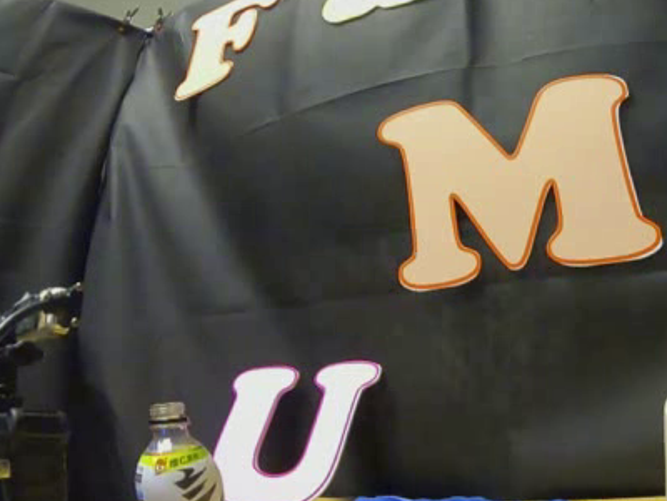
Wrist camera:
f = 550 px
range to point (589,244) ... 674 mm
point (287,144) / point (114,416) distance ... 762 mm
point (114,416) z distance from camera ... 1126 mm
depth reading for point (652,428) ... 576 mm
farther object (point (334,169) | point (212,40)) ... point (212,40)
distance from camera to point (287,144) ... 1021 mm
